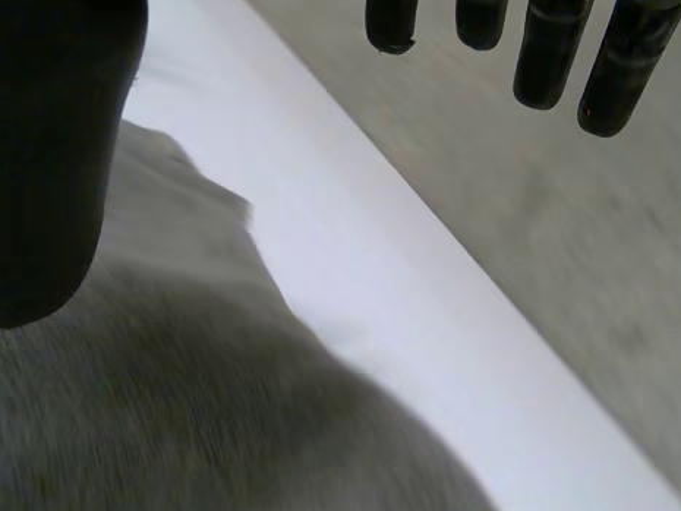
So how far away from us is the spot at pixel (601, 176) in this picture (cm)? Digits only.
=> 58
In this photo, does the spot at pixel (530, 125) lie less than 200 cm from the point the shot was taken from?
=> Yes
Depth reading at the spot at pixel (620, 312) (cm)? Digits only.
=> 57
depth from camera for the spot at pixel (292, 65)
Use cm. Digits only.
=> 75
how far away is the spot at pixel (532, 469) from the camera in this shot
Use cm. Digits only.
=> 41
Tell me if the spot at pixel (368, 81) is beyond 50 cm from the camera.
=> Yes
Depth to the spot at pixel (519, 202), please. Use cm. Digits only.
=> 63
